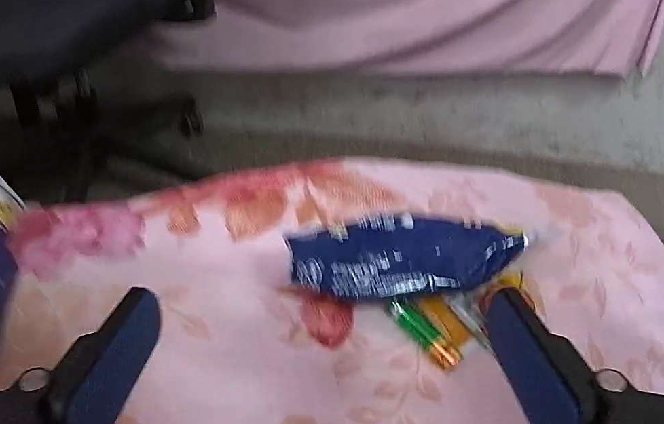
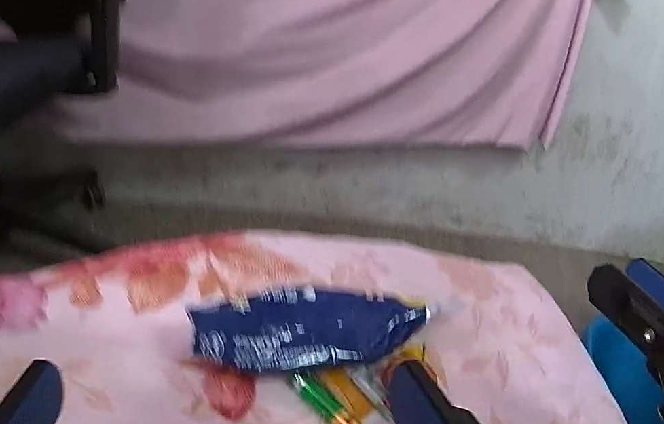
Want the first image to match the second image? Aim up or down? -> up
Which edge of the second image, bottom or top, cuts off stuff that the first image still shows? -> bottom
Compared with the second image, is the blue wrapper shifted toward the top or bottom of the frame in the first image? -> top
